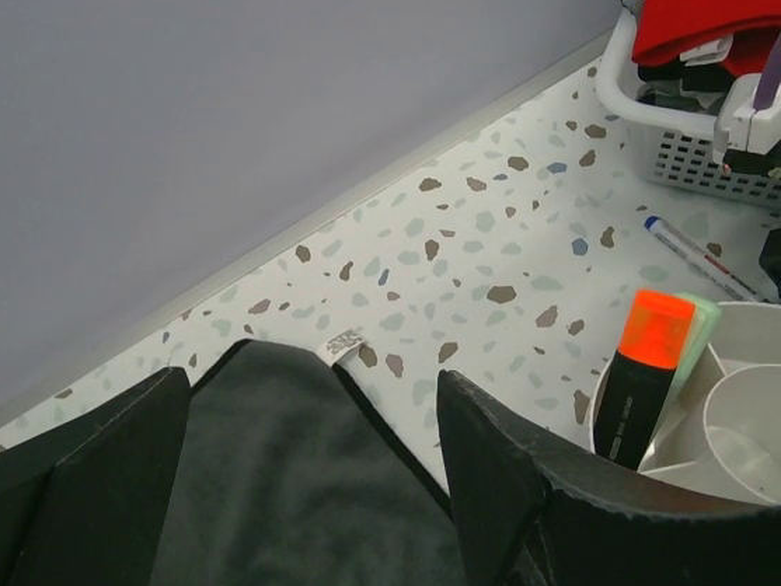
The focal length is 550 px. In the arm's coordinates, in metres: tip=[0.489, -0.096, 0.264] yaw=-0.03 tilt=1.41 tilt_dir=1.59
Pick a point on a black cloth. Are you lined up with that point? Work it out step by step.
Black cloth: pixel (306, 518)
Spot straight below the gripper: (438, 524)
Offset right in the image ≈ -0.089 m
Offset up in the image ≈ 0.009 m
Image right, in the arm's axes = (cos(yaw), sin(yaw)) = (cos(-0.03), sin(-0.03)) = (1.000, -0.030)
Image up, in the arm's axes = (-sin(yaw), cos(yaw)) = (0.030, 1.000)
Move = offset right · image right + offset up · image up = -0.089 · (1.000, -0.030) + 0.009 · (0.030, 1.000) = (-0.089, 0.012) m
New position = tip + move = (0.489, -0.096) + (-0.089, 0.012) = (0.400, -0.084) m
Length of the move = √((-0.089)² + 0.012²) = 0.090 m
Lined up (within 0.02 m)? 0.090 ≥ 0.02, so no
